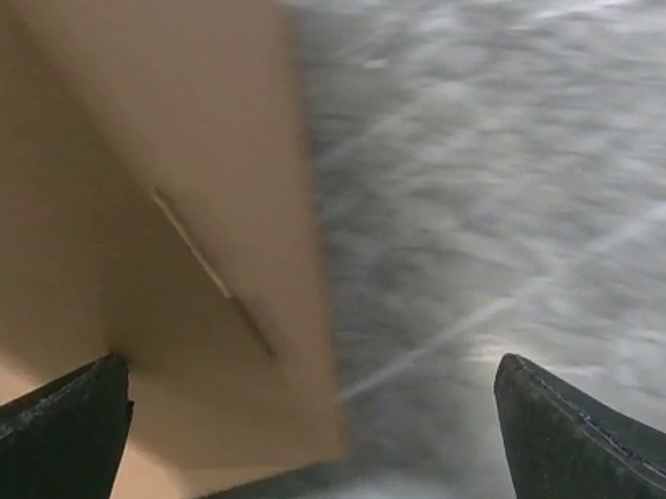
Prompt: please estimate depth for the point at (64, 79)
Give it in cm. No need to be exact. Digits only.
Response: 10

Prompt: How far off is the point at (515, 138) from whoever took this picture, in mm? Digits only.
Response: 270

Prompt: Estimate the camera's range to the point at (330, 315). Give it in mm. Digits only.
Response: 266

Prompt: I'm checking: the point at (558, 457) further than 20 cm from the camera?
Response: no

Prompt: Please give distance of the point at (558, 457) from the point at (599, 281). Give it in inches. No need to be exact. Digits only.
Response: 5

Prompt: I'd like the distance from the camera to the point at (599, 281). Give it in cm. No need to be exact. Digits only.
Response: 23

